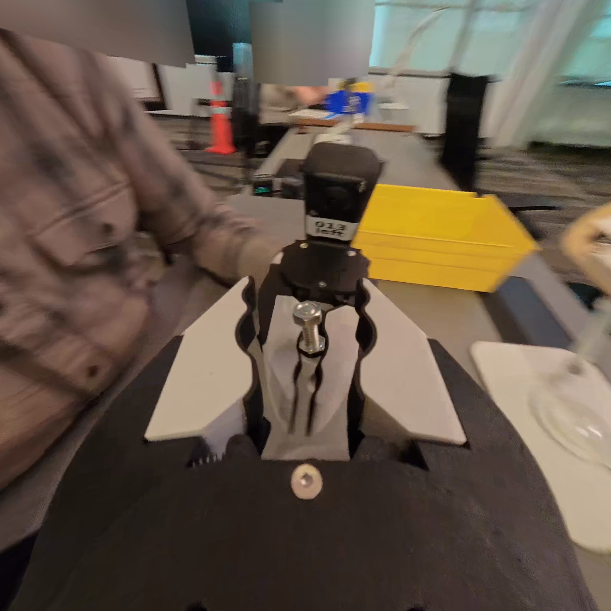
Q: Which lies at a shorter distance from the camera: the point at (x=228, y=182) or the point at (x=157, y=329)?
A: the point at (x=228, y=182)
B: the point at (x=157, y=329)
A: B: the point at (x=157, y=329)
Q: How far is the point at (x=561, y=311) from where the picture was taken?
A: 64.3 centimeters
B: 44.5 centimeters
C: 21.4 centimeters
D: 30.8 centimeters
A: B: 44.5 centimeters
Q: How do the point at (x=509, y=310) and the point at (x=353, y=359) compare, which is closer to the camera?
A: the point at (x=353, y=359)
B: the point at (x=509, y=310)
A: A: the point at (x=353, y=359)
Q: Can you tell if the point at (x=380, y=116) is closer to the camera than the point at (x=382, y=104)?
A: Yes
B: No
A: A: Yes
